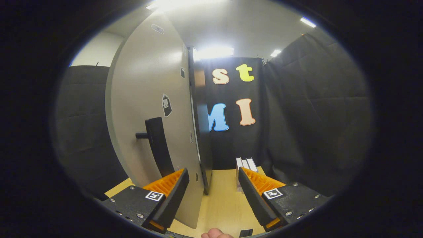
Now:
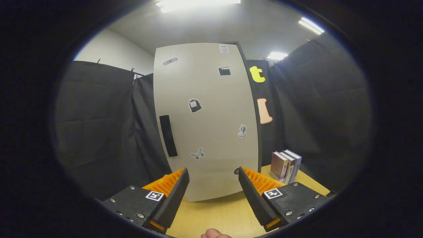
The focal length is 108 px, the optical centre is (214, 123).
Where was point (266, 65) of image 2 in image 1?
[259, 63]
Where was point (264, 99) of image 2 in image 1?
[249, 100]
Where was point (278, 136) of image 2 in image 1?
[260, 139]
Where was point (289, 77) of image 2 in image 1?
[279, 77]
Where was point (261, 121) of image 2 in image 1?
[242, 123]
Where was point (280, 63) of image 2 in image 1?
[272, 61]
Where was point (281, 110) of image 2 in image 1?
[267, 111]
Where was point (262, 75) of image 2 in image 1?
[251, 74]
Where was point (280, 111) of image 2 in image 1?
[266, 113]
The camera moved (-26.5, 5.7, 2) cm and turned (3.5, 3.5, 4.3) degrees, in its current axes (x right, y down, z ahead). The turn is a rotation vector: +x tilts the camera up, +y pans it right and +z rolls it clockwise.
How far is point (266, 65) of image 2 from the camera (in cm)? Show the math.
In image 1: (259, 63)
Lens distortion: too large to triangulate
Depth ≈ 108.0 cm
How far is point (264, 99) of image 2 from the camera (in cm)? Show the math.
In image 1: (249, 100)
Lens distortion: too large to triangulate
Depth ≈ 104.0 cm
